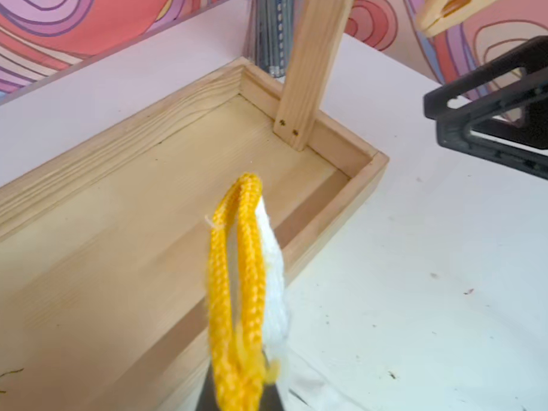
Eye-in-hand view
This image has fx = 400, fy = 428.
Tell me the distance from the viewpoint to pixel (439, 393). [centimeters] 38.3 centimeters, roughly.
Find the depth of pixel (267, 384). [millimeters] I'd say 88 millimeters.
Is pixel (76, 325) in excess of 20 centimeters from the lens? Yes
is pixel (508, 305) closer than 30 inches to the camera Yes
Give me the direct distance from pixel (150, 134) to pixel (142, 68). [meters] The distance is about 0.160 meters.
